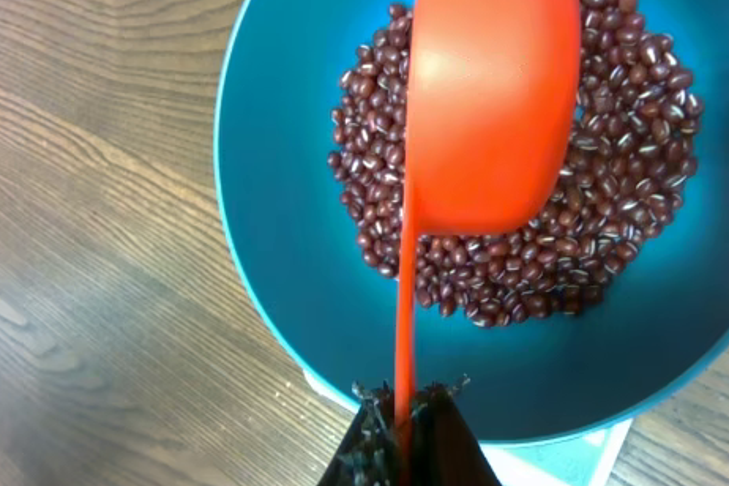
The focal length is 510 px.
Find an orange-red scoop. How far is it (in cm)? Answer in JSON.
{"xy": [496, 43], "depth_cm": 9.6}
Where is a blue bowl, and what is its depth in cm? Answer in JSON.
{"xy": [565, 373], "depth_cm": 15.2}
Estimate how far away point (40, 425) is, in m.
0.399
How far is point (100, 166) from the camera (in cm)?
35.6
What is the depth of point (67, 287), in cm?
37.7
